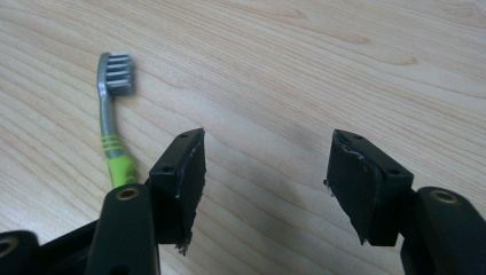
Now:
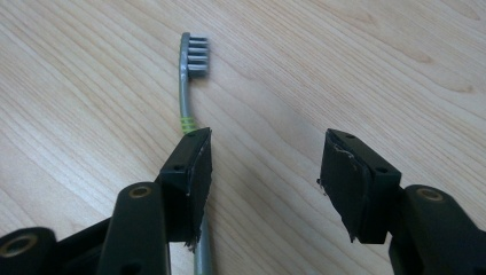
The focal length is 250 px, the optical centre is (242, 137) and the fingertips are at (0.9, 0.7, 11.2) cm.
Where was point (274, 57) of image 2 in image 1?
[204, 63]
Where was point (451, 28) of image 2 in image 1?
[380, 9]
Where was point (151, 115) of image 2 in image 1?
[72, 142]
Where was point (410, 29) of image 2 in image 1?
[341, 16]
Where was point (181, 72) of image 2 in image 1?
[100, 90]
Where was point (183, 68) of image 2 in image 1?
[102, 85]
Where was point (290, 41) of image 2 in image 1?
[220, 46]
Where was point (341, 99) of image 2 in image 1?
[281, 91]
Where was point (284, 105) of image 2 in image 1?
[221, 108]
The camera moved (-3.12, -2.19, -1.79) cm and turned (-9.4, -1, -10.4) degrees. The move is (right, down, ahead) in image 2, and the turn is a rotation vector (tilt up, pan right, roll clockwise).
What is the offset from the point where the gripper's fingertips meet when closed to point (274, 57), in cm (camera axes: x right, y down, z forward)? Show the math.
Same point in image 1: (204, 63)
Lens distortion: small
With the camera's turn undone = (204, 63) rotated by (9.4, 1, 10.4) degrees = (225, 10)
Parallax in x = 225 - 274 = -49 px
Pixels from centre = 225 - 242 = -17 px
Depth = (focal length * move right - pixels from centre * move ahead) / parallax = (250 * (-3.12) - (-17) * (-1.79)) / (-49) = (-780 - 30.43) / (-49) = -810.43 / (-49) = 16.5 cm
Right of the camera = (x - centre x) * depth / focal length = (274 - 242) * 16.5 / 250 = 2.1 cm
Down from the camera = (y - centre y) * depth / focal length = (57 - 137) * 16.5 / 250 = -5.3 cm
Offset = (right, down, depth) - fingertips = (2.1, -5.3, 16.5) - (0.9, 0.7, 11.2) = (1.2, -6.0, 5.3) cm
Would the fingertips close on that exact spot? no
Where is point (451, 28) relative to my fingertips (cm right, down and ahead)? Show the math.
Same point in image 1: (380, 9)
Lens distortion: small
With the camera's turn undone = (380, 9) rotated by (9.4, 1, 10.4) degrees = (427, -18)
Parallax in y = -18 - 28 = -46 px
Pixels from centre = -18 - 137 = -155 px
Depth = (focal length * move down - pixels from centre * move ahead) / parallax = (250 * (-2.19) - (-155) * (-1.79)) / (-46) = (-547.5 - 277.45) / (-46) = -824.95 / (-46) = 17.9 cm
Right of the camera ≈ 15.1 cm
Down from the camera ≈ -7.9 cm
Offset = (right, down, depth) - fingertips = (15.1, -7.9, 17.9) - (0.9, 0.7, 11.2) = (14.2, -8.6, 6.7) cm
Would the fingertips close on that exact spot? no
